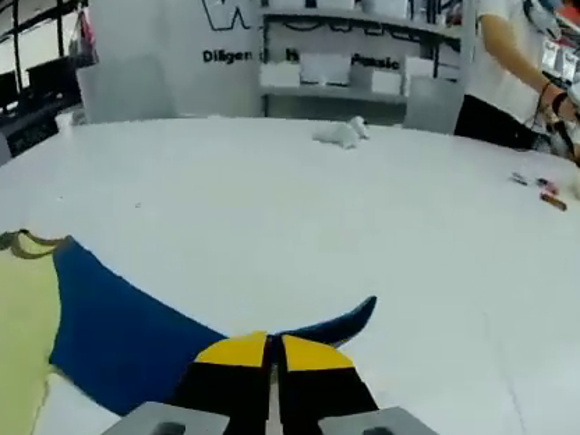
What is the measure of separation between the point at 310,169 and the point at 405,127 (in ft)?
4.399

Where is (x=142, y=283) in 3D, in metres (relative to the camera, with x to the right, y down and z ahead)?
(-0.169, 0.080, 0.307)

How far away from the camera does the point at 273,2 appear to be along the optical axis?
5.157ft

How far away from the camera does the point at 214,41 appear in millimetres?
2165

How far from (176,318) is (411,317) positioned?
24.5 centimetres

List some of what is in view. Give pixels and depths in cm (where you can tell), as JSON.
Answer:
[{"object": "blue sleeve", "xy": [127, 339], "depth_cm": 23.8}, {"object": "person", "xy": [517, 46]}]

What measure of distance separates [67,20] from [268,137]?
12.283 ft

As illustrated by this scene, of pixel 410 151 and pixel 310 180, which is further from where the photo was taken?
pixel 410 151

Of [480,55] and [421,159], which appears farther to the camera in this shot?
[480,55]

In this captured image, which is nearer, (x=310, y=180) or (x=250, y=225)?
(x=250, y=225)

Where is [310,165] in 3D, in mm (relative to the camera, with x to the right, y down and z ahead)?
(43, -110, 616)

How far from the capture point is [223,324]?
10.77 inches

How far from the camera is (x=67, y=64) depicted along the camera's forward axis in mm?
1800

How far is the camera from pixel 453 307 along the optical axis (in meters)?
0.293

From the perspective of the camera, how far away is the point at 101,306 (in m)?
0.265

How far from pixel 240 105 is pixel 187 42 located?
77.1 centimetres

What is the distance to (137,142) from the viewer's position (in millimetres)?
728

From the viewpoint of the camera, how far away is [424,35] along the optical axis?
6.772ft
